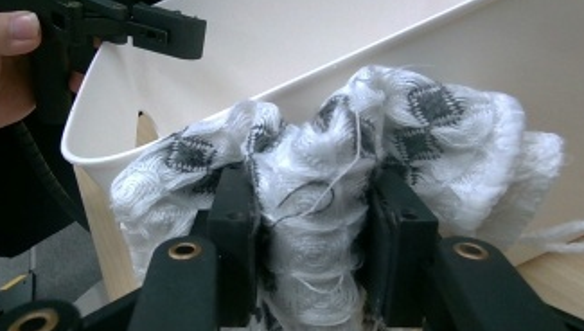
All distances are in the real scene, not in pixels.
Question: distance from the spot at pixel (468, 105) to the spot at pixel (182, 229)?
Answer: 0.07 m or so.

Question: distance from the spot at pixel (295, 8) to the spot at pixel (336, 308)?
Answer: 0.25 m or so.

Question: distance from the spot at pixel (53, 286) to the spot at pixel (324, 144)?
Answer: 1.39 m or so.

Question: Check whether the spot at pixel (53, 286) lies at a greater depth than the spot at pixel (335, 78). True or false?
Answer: true

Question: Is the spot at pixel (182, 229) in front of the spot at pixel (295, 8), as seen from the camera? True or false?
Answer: true

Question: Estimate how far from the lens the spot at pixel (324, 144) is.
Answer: That's 0.08 m.

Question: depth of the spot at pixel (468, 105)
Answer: Roughly 0.09 m.

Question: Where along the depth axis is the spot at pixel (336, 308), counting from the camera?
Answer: 0.08 m or so.

